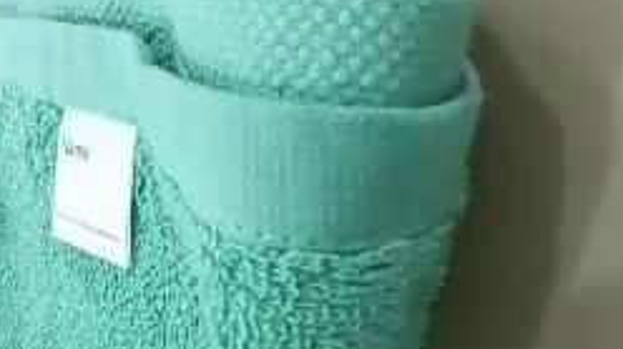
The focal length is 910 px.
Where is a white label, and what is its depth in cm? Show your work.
Position in the image: (94, 171)
Edges: (90, 253), (97, 117)
Size in pixels = √((97 - 90)² + (253 - 117)²) = 136 px
Real size ≈ 2.8 cm
Distance = focal length × real size / size in pixels = 910 × 2.8 / 136 = 18.7 cm
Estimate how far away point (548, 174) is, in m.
0.136
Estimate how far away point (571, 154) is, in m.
0.133
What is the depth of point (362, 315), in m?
0.121
